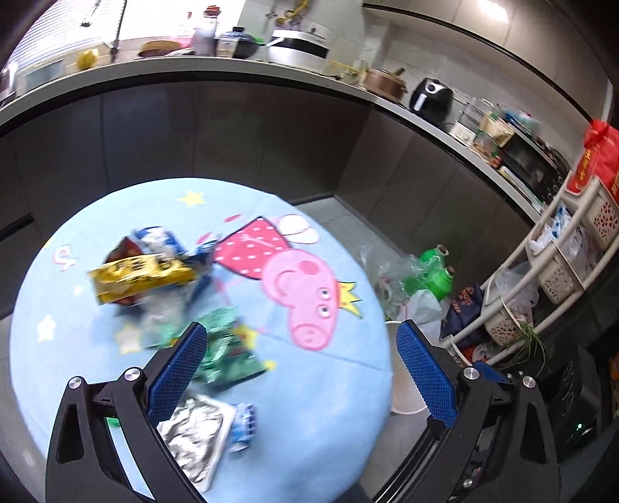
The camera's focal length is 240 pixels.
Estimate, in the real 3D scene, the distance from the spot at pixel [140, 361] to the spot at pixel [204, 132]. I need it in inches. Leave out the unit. 31.2
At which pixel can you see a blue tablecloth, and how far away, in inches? [329, 387], 9.3 inches
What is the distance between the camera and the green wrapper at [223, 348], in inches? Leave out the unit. 7.7
